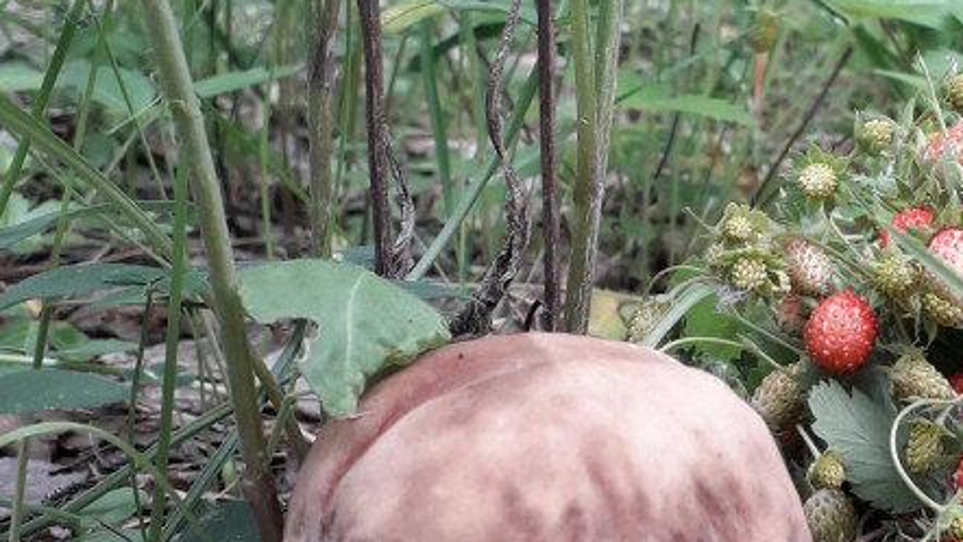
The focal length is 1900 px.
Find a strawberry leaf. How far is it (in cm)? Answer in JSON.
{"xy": [868, 445], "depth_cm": 32.2}
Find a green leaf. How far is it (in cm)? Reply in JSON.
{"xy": [343, 321], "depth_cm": 24.8}
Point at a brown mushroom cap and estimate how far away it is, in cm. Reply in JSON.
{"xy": [554, 516], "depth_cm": 24.3}
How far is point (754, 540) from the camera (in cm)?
25.9
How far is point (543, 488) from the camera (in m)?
0.244
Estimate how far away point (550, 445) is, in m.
0.247
